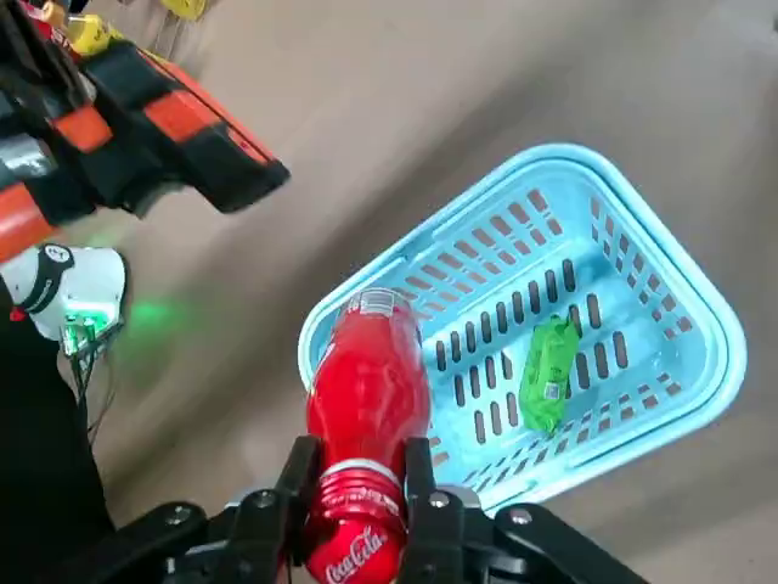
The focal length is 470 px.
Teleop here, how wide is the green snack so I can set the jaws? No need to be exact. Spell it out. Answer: Four centimetres.
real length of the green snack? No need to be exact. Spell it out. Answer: Twelve centimetres.
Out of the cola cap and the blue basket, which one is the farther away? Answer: The blue basket.
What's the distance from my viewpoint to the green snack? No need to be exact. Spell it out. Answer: Forty-seven centimetres.
